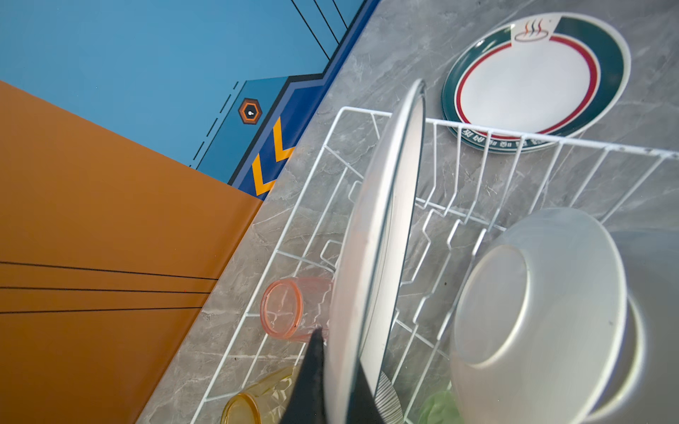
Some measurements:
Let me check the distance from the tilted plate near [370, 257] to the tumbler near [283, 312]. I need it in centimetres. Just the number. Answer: 23.9
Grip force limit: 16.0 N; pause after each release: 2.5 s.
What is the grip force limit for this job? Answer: The grip force limit is 16.0 N.
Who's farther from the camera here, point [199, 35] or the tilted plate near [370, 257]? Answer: point [199, 35]
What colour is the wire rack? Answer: White
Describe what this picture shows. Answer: A gripper is at a white wire dish rack holding plates, bowls and glasses, with another plate lying on the surface beyond it.
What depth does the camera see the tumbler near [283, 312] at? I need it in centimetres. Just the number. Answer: 27.6
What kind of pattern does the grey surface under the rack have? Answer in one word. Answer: Marbled
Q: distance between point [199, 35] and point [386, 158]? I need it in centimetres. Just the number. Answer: 40.8
